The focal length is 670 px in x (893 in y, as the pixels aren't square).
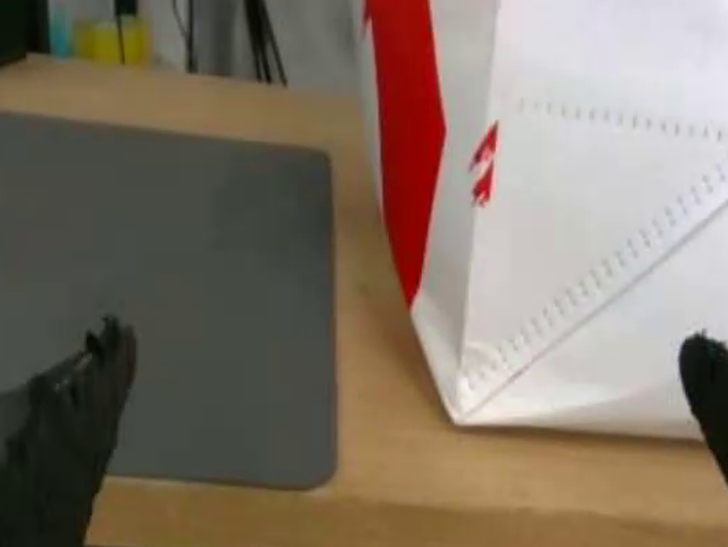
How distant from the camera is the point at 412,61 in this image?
27.1cm

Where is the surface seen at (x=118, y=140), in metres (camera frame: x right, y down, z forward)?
(-0.194, -0.078, 0.532)

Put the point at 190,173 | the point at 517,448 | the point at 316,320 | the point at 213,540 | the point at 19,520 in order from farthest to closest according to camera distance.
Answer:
the point at 190,173 > the point at 316,320 > the point at 517,448 > the point at 213,540 > the point at 19,520

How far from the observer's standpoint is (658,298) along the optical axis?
246mm

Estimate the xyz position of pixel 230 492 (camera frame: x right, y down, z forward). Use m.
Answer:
(-0.045, 0.055, 0.220)

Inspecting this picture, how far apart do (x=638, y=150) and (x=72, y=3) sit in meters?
1.128

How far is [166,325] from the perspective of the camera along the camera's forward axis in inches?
12.11

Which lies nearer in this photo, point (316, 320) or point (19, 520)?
point (19, 520)

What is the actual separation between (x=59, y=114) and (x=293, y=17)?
7.765 ft

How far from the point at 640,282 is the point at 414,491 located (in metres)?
0.101

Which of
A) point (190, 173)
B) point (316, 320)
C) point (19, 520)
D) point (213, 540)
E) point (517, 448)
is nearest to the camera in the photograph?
point (19, 520)

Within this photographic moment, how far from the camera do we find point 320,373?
0.288 m

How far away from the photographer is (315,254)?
395mm

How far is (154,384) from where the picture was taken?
26.5 cm

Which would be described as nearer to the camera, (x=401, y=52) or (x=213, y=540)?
(x=213, y=540)

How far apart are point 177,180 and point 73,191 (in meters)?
0.071

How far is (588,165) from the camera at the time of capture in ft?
0.787

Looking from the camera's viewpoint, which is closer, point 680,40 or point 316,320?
point 680,40

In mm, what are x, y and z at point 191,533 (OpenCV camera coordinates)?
(-59, 66, 221)

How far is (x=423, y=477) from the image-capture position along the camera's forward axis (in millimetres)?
236

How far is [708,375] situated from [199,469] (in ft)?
0.531

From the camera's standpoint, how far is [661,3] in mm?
230

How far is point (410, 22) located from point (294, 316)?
0.118 m
